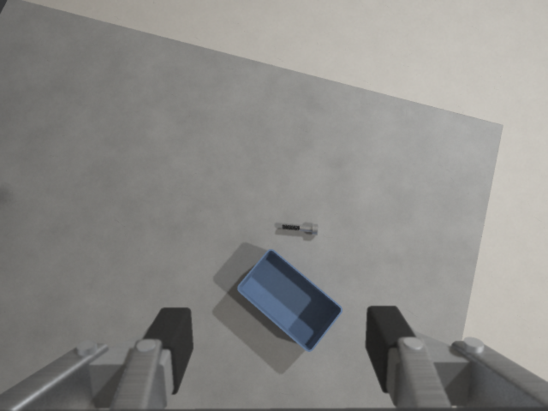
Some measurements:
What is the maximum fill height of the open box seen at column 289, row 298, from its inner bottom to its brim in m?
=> 0.038
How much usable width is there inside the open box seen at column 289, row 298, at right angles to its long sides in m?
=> 0.061
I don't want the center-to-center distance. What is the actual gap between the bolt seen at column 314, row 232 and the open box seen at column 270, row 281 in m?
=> 0.031
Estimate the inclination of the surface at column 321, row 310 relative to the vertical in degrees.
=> 90
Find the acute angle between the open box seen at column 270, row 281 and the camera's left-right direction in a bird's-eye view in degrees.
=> 40
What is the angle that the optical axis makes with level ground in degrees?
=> 77
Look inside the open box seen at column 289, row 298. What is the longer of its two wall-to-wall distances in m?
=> 0.110
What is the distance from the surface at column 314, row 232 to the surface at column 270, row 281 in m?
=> 0.085
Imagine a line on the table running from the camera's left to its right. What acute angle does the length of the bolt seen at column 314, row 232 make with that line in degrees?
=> 5
